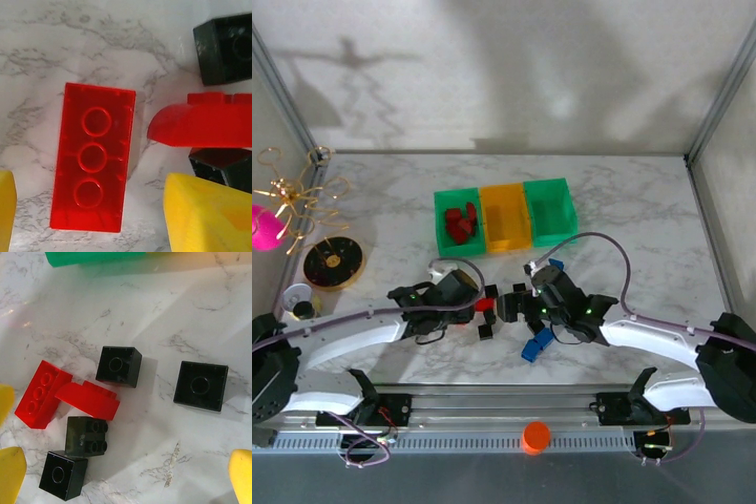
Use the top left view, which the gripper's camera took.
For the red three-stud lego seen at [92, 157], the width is 1.3 in.
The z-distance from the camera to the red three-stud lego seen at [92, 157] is 5.1 in.
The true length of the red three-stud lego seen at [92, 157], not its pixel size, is 2.5 in.
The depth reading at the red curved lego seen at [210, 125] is 4.8 in.
